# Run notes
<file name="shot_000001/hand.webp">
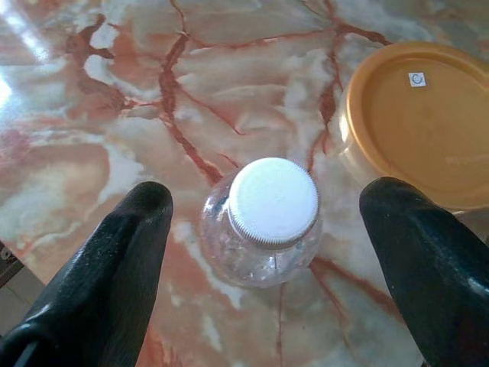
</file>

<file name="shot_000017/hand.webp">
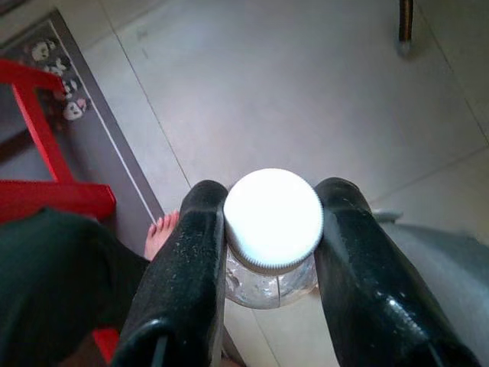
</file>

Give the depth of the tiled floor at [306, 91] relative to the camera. About 65.7 centimetres.
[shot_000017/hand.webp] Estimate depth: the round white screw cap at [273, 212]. About 8.2 centimetres.
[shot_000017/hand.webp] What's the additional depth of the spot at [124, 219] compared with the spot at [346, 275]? About 63.6 centimetres.
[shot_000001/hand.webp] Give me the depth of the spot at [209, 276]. About 22.0 centimetres.
